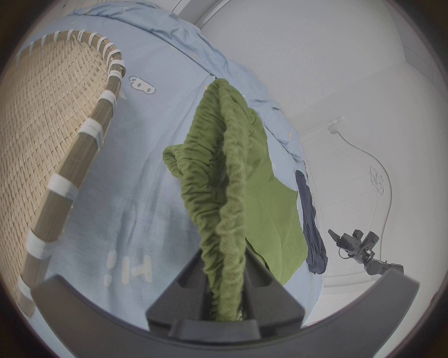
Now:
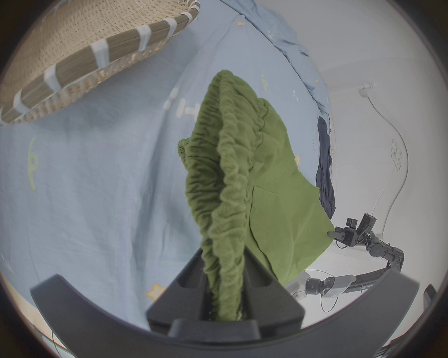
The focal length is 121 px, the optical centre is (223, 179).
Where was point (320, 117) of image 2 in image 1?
[297, 171]
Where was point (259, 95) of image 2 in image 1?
hidden
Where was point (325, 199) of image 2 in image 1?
[316, 254]
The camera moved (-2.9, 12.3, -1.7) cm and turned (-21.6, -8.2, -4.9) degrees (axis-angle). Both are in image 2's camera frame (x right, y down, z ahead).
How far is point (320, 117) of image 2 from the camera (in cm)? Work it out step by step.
Match in image 1: (297, 171)
Lens distortion: too large to triangulate
Depth by eye ≈ 51.2 cm
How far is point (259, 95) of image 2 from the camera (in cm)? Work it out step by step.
Match in image 1: hidden, so can't triangulate
Depth by eye ≈ 21.6 cm
